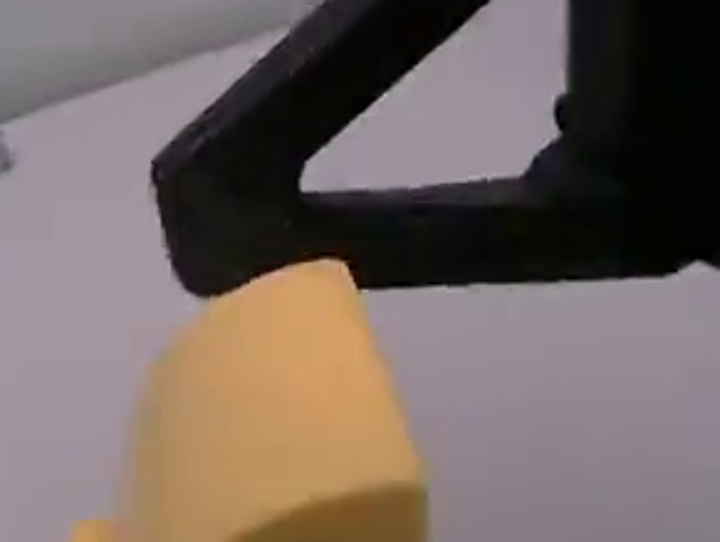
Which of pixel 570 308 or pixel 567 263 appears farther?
pixel 570 308

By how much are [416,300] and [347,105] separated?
0.310m

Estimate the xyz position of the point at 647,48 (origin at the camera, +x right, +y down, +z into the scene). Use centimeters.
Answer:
(3.3, -2.5, 12.0)

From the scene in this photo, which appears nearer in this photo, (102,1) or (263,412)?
(263,412)

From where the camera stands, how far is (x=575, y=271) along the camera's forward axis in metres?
0.129

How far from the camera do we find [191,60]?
0.502 metres

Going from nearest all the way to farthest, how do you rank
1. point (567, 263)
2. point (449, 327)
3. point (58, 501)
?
point (567, 263) < point (58, 501) < point (449, 327)

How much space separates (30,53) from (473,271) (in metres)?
0.396

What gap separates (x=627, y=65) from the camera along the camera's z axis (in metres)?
0.121

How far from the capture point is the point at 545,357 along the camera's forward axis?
0.399 m

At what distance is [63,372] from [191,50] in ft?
0.775

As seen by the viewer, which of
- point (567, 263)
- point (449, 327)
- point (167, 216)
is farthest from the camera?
point (449, 327)

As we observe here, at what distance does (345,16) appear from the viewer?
0.323 feet

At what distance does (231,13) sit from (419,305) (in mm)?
218

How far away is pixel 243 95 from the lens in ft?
0.320

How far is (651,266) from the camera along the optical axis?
136 mm

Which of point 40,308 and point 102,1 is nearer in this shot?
point 40,308

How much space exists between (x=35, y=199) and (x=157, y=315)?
8.6cm

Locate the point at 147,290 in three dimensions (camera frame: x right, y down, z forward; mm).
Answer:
(-87, 8, 387)

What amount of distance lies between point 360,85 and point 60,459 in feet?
0.860

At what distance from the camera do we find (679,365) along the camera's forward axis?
0.408 metres

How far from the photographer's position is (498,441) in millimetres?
365

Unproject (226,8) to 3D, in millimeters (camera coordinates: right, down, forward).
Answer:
(-73, -140, 529)
